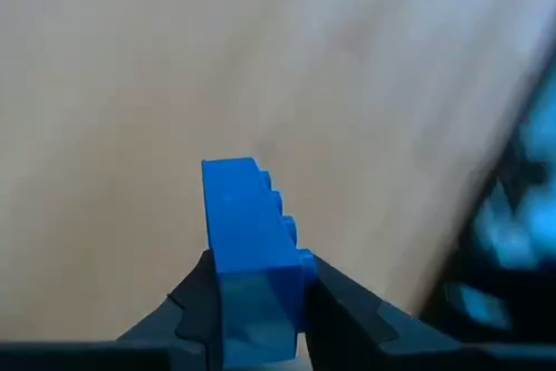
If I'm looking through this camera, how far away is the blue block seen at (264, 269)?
7.8 centimeters

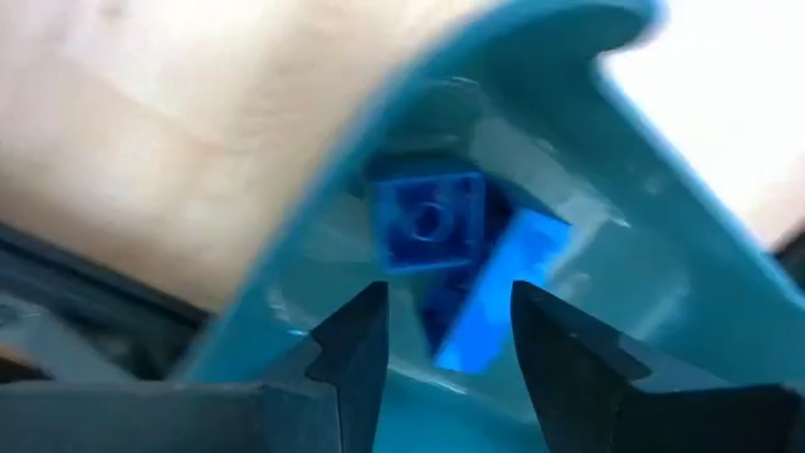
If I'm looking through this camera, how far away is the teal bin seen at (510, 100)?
14.4 centimeters

